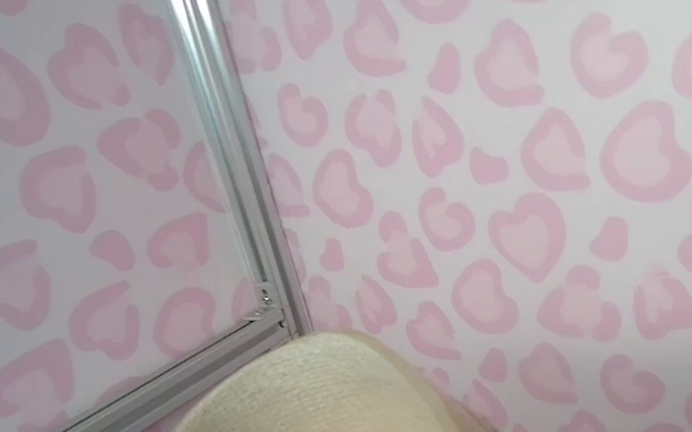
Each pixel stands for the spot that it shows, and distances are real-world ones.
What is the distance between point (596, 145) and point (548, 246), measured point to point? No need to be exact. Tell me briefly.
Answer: I get 0.09m.
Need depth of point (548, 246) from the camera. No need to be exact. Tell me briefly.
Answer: It's about 0.49m away.
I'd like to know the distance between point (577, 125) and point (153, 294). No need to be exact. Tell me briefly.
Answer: Looks like 0.41m.
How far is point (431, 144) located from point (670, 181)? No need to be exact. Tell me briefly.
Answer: Roughly 0.21m in a straight line.
